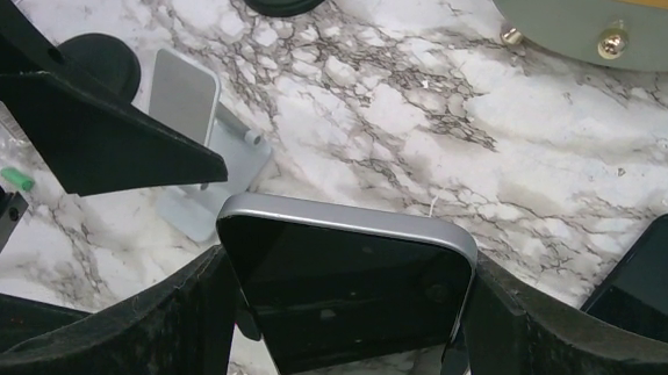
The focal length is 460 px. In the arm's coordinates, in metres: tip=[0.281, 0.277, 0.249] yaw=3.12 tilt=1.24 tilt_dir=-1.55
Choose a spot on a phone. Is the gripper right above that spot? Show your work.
Phone: pixel (356, 293)
Going straight down, the gripper lands at: (348, 258)
Error right in the picture ≈ 0.004 m
Error up in the picture ≈ -0.013 m
Picture right, in the arm's axes = (cos(yaw), sin(yaw)) = (cos(3.12), sin(3.12)) = (-1.000, 0.022)
Picture up, in the arm's axes = (-sin(yaw), cos(yaw)) = (-0.022, -1.000)
Move = error right · picture right + error up · picture up = 0.004 · (-1.000, 0.022) + (-0.013) · (-0.022, -1.000) = (-0.004, 0.013) m
Goal = tip + move = (0.281, 0.277) + (-0.004, 0.013) = (0.277, 0.290) m
Distance to move = √((-0.004)² + 0.013²) = 0.014 m
Lined up (within 0.02 m)? 0.014 < 0.02, so yes
